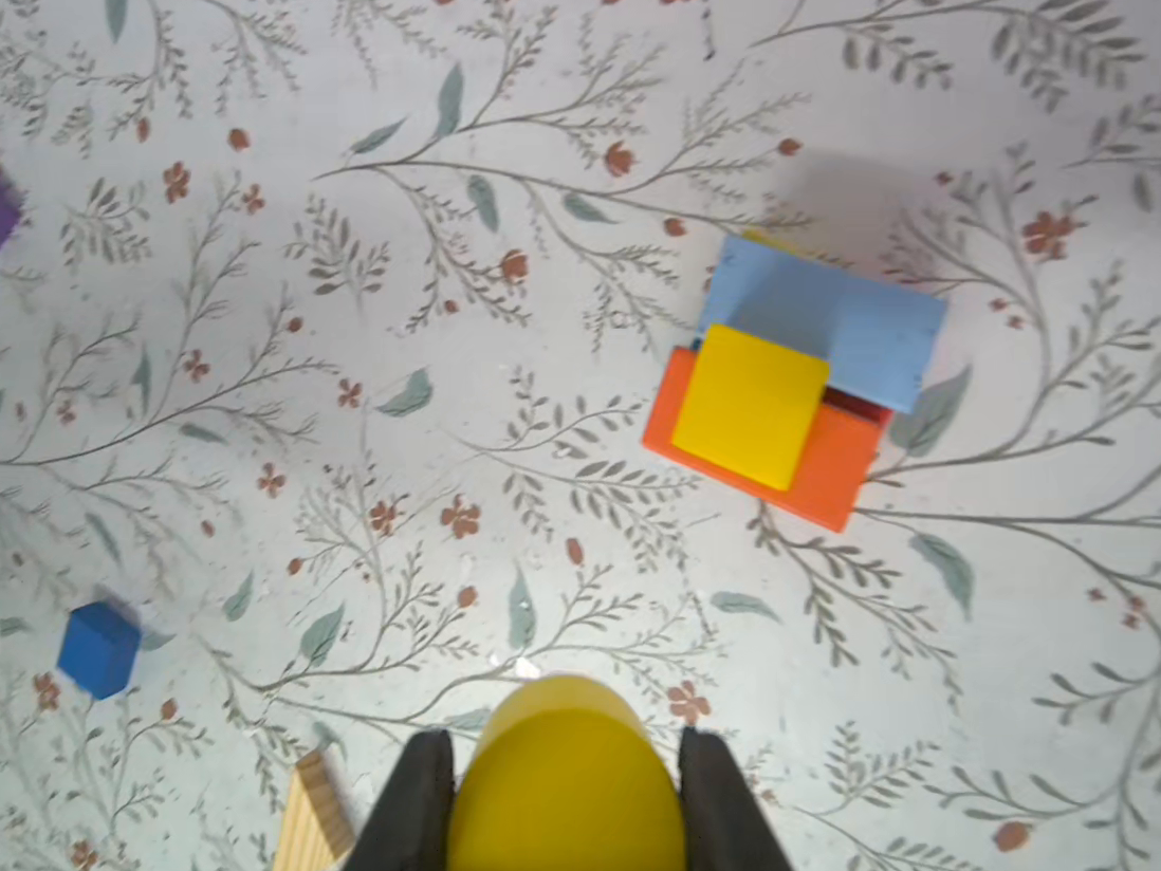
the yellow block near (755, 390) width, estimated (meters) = 0.029
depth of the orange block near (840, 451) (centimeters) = 19.0
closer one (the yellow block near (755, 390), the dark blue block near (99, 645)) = yellow block
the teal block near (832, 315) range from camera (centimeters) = 18.9
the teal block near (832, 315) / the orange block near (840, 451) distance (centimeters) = 3.4
